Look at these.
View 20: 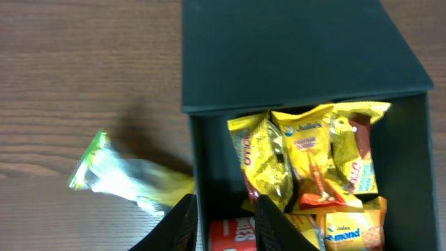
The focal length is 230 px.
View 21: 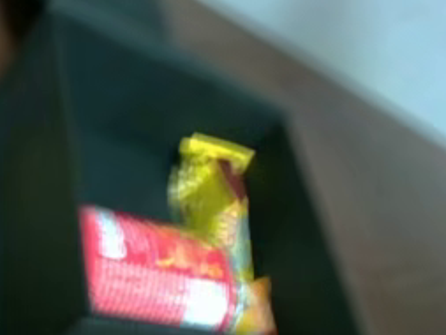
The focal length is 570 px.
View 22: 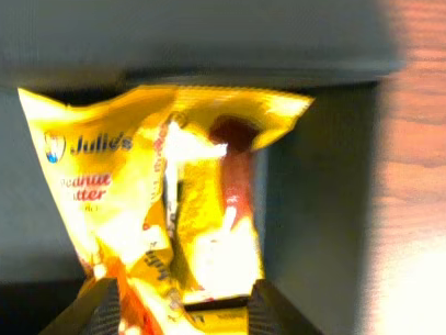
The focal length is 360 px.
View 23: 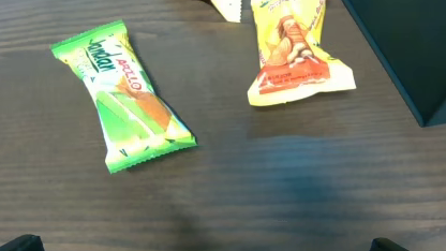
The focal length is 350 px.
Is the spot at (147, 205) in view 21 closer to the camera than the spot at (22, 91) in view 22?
No
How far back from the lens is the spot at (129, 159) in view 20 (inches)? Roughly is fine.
10
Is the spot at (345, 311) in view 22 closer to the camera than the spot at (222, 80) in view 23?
Yes
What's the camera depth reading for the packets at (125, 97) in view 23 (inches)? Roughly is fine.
9
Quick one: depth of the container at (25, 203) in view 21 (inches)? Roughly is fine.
10
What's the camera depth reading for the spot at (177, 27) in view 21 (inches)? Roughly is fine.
24
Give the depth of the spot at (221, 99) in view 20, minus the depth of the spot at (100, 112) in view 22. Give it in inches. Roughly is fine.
2
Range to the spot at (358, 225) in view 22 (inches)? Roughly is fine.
5
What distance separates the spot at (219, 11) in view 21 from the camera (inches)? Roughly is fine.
28
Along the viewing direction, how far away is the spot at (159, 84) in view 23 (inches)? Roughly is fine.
10
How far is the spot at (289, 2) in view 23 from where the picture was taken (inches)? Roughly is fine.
10
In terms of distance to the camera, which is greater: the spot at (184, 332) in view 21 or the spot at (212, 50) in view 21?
spot at (212, 50) in view 21
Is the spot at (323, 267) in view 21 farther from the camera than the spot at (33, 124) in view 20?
Yes
